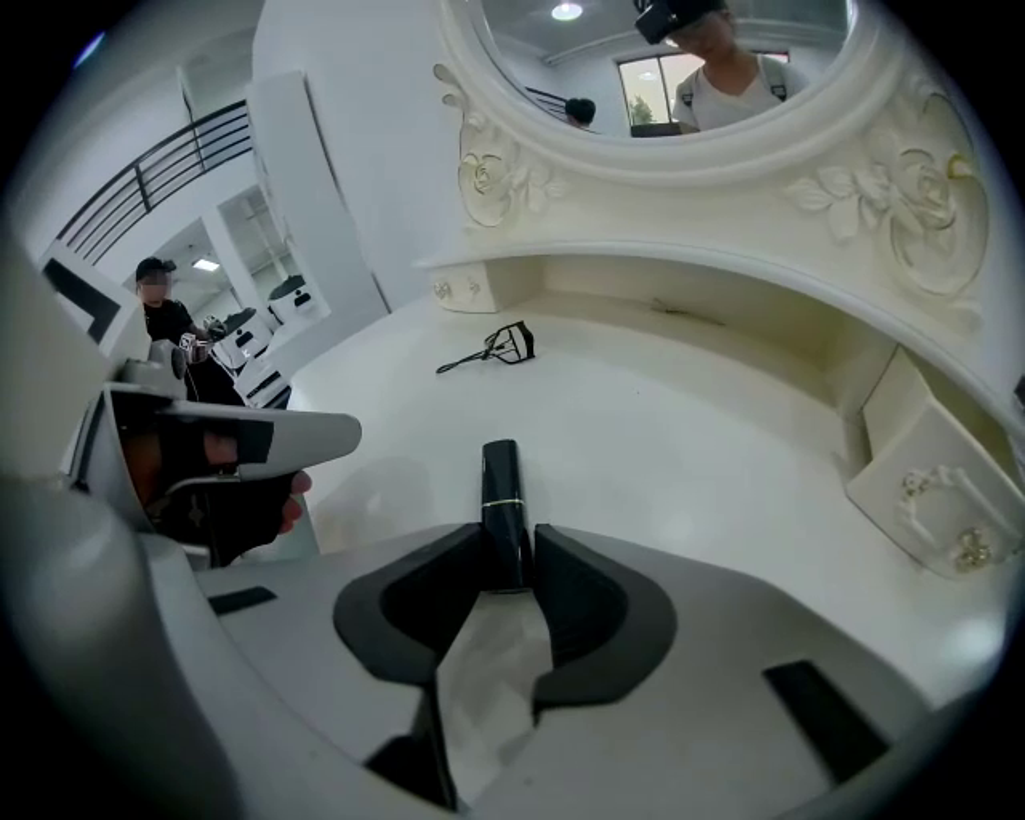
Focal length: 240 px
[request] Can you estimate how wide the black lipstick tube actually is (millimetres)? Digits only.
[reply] 18
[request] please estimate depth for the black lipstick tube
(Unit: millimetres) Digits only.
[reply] 99
